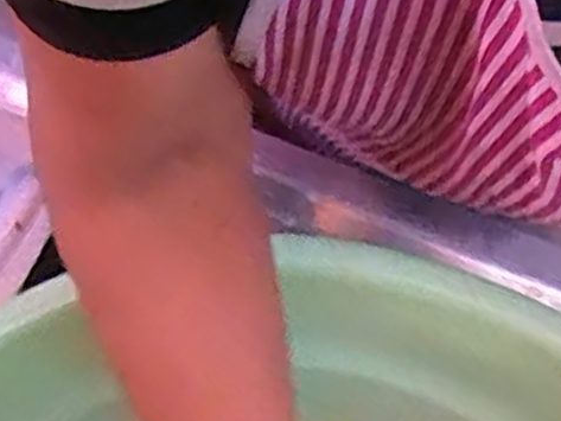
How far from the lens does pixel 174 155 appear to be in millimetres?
279

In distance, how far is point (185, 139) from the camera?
27.5 centimetres

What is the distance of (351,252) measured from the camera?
41.5 cm

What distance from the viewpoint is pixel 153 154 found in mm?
275

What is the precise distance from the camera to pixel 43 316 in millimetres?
408

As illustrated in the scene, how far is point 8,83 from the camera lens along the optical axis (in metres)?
0.48

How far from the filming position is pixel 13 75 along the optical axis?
1.581ft

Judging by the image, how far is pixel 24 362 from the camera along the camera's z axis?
1.366 feet
